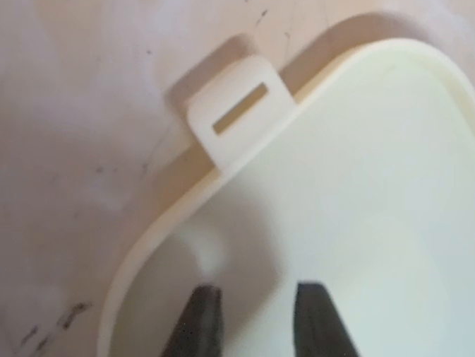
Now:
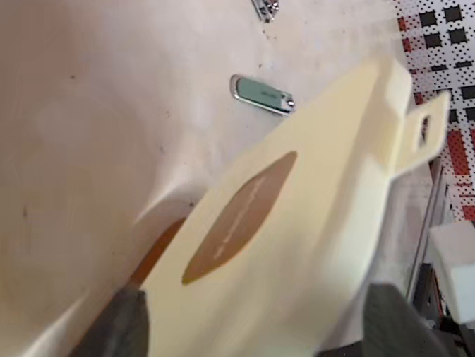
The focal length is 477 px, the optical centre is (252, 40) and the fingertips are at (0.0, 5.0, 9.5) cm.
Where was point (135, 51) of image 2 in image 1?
[465, 8]
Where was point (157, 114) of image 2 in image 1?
out of view
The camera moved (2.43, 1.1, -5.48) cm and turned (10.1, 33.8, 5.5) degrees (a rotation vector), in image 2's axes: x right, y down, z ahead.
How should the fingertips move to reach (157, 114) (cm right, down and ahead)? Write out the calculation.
In image 1: out of view, so can't triangulate
Depth ≈ 20.5 cm
Right of the camera ≈ -4.1 cm
Down from the camera ≈ 2.9 cm
Offset = (right, down, depth) - fingertips = (-4.1, 2.9, 20.5) - (0.0, 5.0, 9.5) = (-4.1, -2.1, 11.0) cm
Between the fingers? no
